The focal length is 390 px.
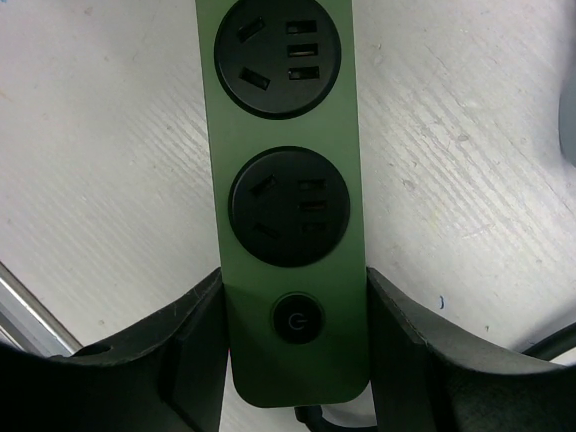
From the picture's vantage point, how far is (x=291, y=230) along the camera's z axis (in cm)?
11.7

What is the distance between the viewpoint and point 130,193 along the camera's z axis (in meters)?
0.161

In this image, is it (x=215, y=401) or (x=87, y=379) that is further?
(x=215, y=401)

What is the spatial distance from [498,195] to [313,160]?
0.073m

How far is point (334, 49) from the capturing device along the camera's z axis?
111mm

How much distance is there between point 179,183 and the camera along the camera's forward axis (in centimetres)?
15.7

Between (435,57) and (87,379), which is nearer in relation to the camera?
(87,379)

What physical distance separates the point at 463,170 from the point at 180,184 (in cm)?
10.7

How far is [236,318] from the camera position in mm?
124

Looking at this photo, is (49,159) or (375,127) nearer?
(375,127)

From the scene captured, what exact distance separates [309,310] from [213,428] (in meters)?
0.044

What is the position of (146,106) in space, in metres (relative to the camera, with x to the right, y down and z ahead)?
(-0.055, -0.042, 0.156)

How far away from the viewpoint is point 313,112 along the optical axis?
0.116 m

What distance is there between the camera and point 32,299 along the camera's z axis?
0.567 feet

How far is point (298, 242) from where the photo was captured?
117mm

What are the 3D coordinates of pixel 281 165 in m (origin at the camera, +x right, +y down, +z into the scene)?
(-0.002, -0.015, 0.115)

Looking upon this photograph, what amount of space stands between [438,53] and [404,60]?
0.46 inches
